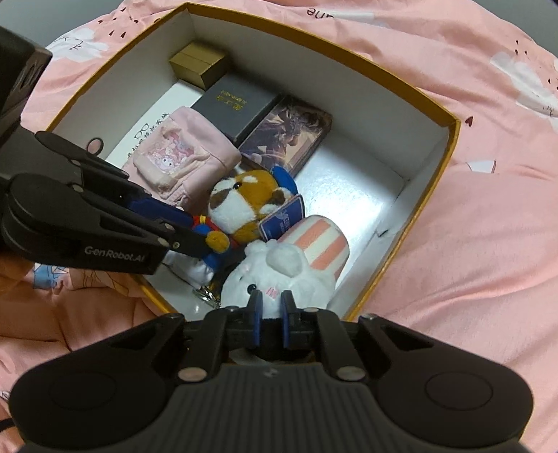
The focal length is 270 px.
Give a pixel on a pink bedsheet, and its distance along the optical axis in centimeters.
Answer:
[475, 242], 15.5 centimeters

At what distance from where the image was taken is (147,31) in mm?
202

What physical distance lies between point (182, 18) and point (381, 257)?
312 mm

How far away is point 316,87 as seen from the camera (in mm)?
231

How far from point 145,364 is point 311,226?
162mm

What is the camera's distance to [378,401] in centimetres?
4.5

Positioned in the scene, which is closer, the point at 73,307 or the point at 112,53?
the point at 73,307

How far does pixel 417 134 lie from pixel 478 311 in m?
0.145

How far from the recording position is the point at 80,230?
0.084m

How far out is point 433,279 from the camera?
159 mm

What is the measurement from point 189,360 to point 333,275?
143 mm

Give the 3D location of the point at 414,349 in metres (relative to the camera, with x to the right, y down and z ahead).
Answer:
(0.042, 0.037, 0.069)

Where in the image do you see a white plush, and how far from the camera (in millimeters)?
[277, 271], 163 millimeters

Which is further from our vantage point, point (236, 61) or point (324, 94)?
point (236, 61)

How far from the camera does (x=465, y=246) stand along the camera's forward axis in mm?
157

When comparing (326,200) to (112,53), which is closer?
(326,200)

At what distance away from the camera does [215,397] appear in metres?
0.047

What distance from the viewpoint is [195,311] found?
0.233 m

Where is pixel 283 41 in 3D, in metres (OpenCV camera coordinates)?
(0.005, -0.165, 0.200)
